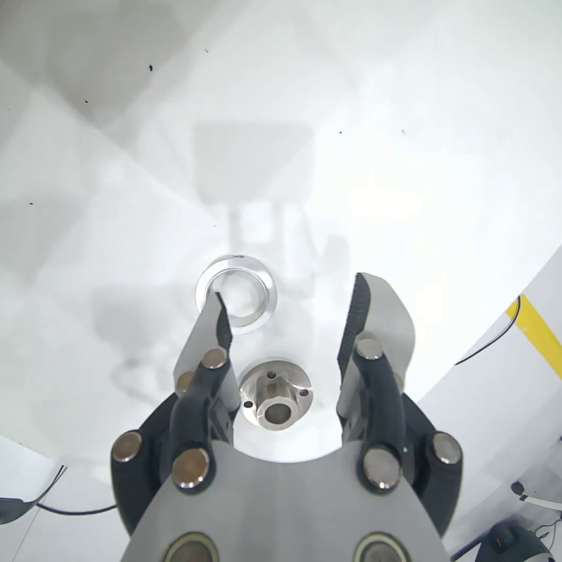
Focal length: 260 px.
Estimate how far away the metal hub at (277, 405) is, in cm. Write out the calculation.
Actual size ~ 4.6 cm
Edges: (273, 360), (280, 430)
Size in the image = sqrt((280 - 273)**2 + (430 - 360)**2) = 70 px
Distance = focal length * actual size / size in the image = 260 * 4.6 / 70 = 17.1 cm
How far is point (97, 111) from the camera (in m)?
0.128
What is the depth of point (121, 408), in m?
0.179
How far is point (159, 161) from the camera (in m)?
0.140
